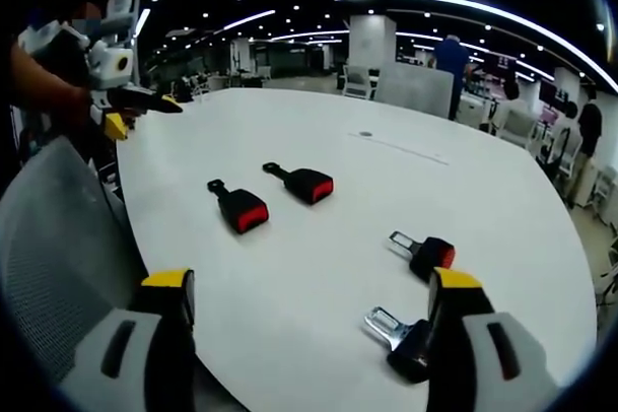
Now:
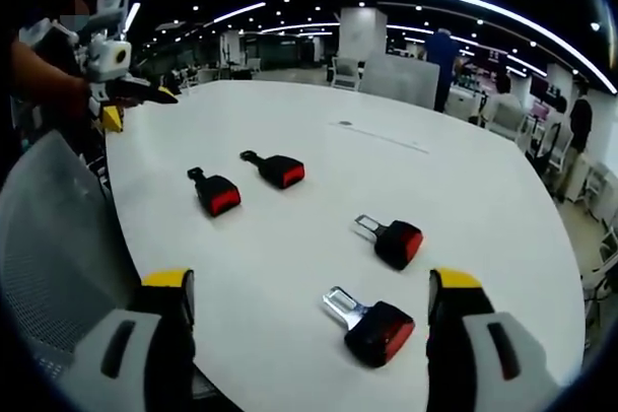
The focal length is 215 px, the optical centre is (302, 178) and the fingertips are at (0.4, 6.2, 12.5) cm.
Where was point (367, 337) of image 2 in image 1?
[412, 356]
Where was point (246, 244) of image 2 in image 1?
[277, 263]
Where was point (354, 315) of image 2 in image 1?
[396, 334]
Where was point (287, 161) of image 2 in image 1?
[315, 175]
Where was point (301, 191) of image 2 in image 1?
[330, 206]
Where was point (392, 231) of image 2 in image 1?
[427, 248]
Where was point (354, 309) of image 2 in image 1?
[396, 328]
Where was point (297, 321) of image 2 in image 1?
[338, 343]
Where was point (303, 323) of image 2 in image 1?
[342, 344]
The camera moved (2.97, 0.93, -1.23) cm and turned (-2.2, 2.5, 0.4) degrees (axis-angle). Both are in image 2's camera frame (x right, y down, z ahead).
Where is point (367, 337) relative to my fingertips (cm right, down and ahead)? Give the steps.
Same point in image 1: (412, 356)
Lens distortion: too large to triangulate
Estimated depth ≈ 12.4 cm
Right of the camera ≈ 4.9 cm
Down from the camera ≈ 12.0 cm
From the fingertips = (right, down, depth) - fingertips = (4.9, 12.0, 12.4) - (0.4, 6.2, 12.5) = (4.5, 5.8, -0.1) cm
Between the fingers? no
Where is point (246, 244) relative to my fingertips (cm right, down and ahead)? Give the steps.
Same point in image 1: (277, 263)
Lens distortion: too large to triangulate
Estimated depth ≈ 23.9 cm
Right of the camera ≈ -6.7 cm
Down from the camera ≈ 7.7 cm
From the fingertips = (right, down, depth) - fingertips = (-6.7, 7.7, 23.9) - (0.4, 6.2, 12.5) = (-7.1, 1.5, 11.4) cm
Between the fingers? no
